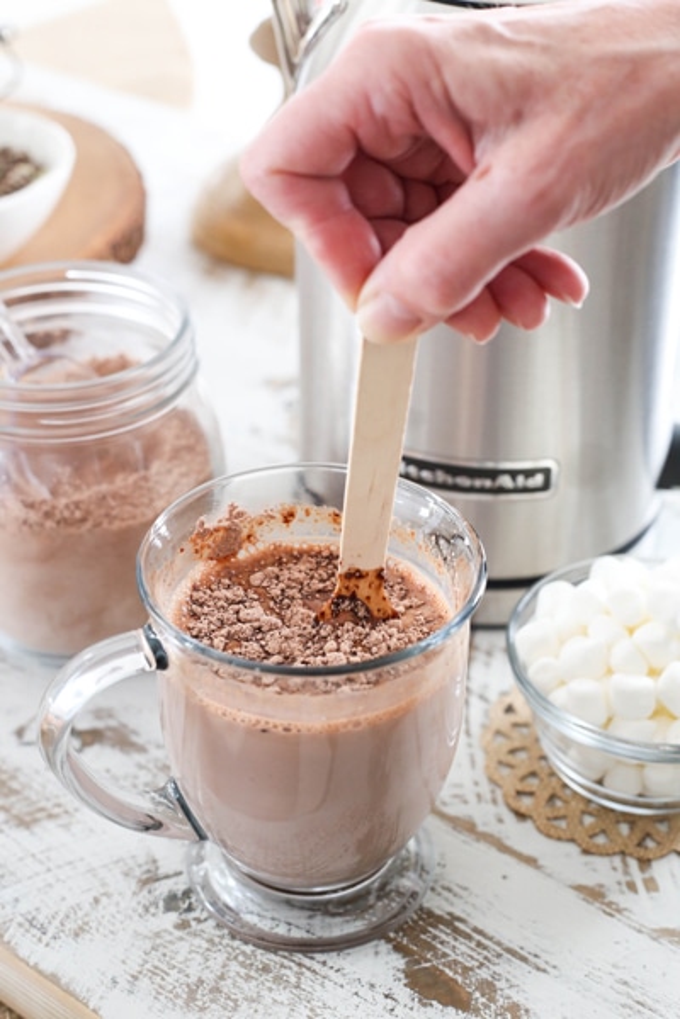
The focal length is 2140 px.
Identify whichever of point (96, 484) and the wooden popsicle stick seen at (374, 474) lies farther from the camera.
Point (96, 484).

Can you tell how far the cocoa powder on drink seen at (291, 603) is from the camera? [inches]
25.0 in.

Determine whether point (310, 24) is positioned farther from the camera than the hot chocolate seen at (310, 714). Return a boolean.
True

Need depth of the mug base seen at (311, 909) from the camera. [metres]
0.653 m.

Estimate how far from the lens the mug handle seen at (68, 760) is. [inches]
24.6 in.

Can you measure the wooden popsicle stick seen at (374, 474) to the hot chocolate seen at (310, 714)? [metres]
0.069 m.

